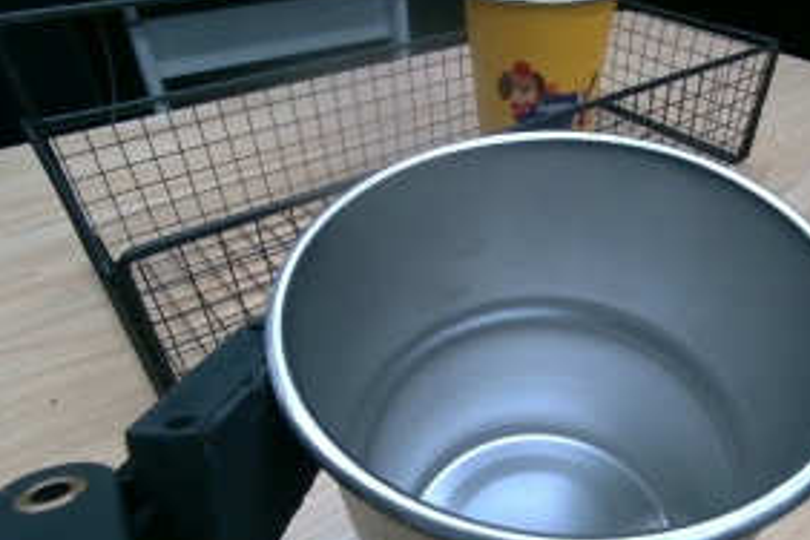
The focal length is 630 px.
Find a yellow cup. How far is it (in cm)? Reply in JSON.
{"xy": [538, 7], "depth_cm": 28.9}
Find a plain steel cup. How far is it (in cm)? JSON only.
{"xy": [570, 323], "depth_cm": 12.6}
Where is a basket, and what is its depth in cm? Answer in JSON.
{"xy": [222, 196], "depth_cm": 37.7}
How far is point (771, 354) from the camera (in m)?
0.09
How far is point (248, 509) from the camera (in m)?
0.07
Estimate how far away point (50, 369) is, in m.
0.27
